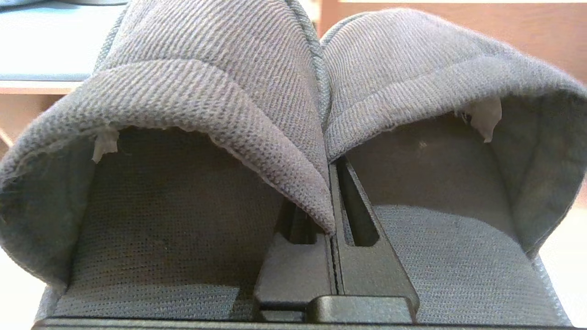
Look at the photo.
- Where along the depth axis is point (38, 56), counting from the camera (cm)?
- Its depth is about 67.0 cm.
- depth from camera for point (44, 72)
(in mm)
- About 668 mm.
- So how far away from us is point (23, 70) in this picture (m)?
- Maybe 0.665 m.
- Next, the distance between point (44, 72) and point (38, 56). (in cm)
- Close to 4.1 cm.
